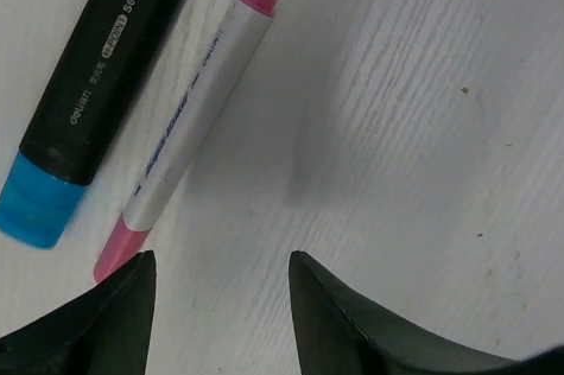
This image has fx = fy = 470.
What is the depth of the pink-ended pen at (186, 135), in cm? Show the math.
Actual size ≈ 1.3 cm
Endpoints: (167, 126), (200, 143)
Apparent size = √((200 − 167)² + (143 − 126)²) = 37 px
Depth = focal length × actual size ÷ apparent size = 470 × 1.3 ÷ 37 = 16.5 cm
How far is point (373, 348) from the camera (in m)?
0.073
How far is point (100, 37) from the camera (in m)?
0.142
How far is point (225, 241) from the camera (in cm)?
17.8
